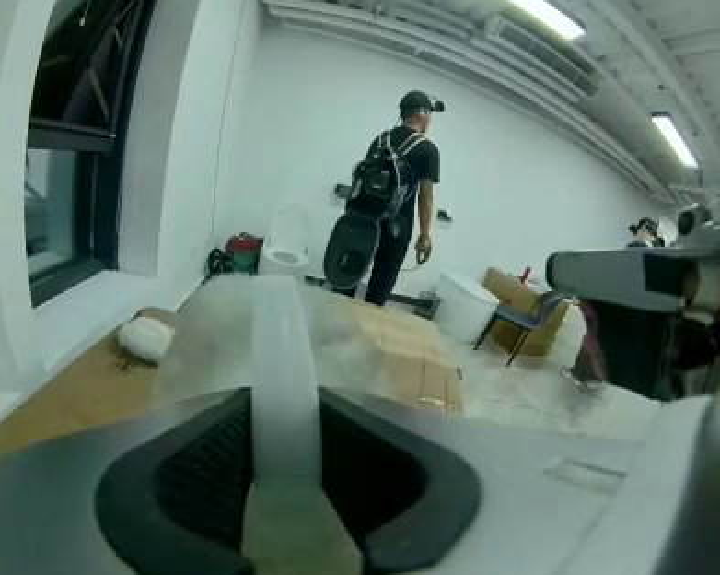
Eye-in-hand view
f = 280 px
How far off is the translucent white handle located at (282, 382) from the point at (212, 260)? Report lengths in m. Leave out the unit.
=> 2.50
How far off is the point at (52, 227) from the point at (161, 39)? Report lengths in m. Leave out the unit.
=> 1.07
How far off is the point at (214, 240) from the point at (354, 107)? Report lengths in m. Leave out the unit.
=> 1.88
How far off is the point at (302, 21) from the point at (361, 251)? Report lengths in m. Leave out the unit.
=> 2.39
